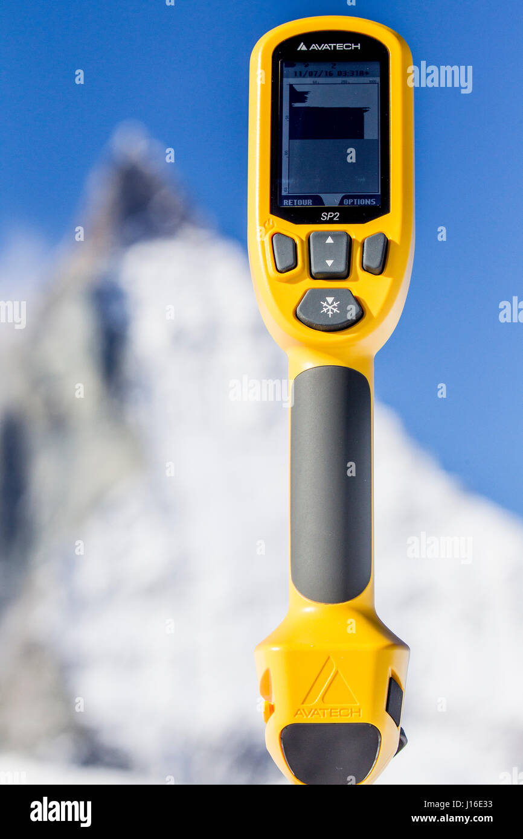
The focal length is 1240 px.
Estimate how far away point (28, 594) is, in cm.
61.0
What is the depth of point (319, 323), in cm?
52.8
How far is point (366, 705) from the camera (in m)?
0.512
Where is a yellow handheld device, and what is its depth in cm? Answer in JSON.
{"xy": [331, 369], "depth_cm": 53.3}
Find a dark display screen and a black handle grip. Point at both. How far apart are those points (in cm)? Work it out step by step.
Dark display screen: pixel (330, 134), depth: about 54.0 cm
Black handle grip: pixel (331, 485), depth: about 52.6 cm
Offset across the image: about 15.2 cm
Depth offset = 54.0 - 52.6 = 1.4 cm
Total distance = sqrt(offset across the image^2 + depth offset^2) = sqrt(15.2^2 + 1.4^2) = 15.3 cm
